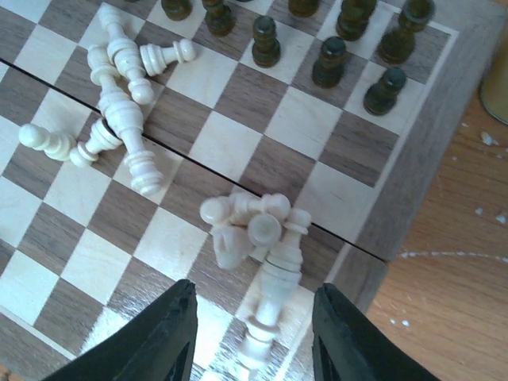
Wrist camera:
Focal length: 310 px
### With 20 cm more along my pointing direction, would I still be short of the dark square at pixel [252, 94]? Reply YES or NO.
NO.

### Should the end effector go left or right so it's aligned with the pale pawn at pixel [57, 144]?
Left.

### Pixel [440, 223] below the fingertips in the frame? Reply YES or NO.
NO.

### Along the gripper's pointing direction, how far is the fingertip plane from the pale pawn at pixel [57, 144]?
3.2 in.

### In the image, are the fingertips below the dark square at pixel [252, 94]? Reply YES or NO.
YES.

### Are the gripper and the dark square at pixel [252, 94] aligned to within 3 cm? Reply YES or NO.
NO.

